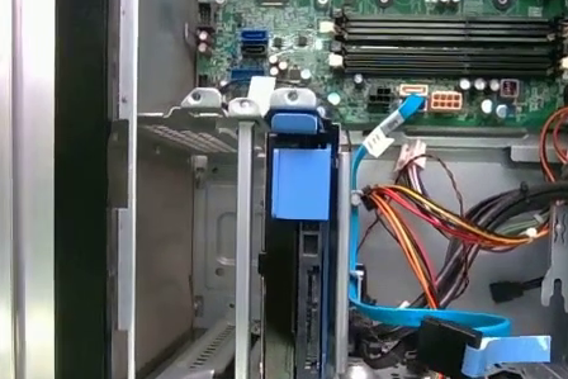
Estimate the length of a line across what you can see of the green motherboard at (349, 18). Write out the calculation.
Physical size ~ 22.4 cm
Opposite edges: (201, 15), (562, 23)
Size in the image = sqrt((562 - 201)**2 + (23 - 15)**2) = 361 px
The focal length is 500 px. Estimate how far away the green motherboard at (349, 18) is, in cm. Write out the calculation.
Distance from the camera = focal length * physical size / size in the image = 500 * 22.4 / 361 = 31.0 cm
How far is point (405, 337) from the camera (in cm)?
27.6
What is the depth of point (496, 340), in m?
0.139
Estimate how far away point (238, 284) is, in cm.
19.3
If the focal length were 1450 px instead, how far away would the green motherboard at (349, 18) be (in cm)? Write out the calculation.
Distance from the camera = focal length * physical size / size in the image = 1450 * 22.4 / 361 = 90.0 cm
